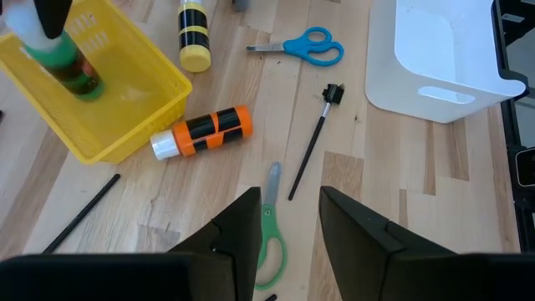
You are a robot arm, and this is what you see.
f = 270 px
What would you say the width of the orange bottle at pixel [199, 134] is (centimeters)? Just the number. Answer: 3.0
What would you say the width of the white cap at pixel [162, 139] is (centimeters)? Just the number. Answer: 2.1
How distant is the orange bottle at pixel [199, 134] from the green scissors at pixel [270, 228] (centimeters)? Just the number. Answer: 11.6
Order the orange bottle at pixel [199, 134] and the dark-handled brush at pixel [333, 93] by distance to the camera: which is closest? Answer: orange bottle
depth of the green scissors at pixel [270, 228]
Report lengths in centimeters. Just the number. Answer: 27.0
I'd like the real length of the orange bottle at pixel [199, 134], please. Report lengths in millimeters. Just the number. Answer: 97
